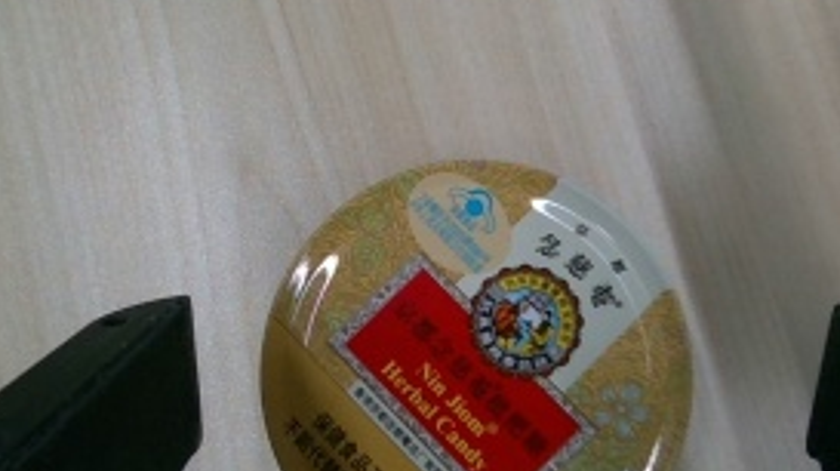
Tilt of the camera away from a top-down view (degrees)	10
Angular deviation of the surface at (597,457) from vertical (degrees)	89
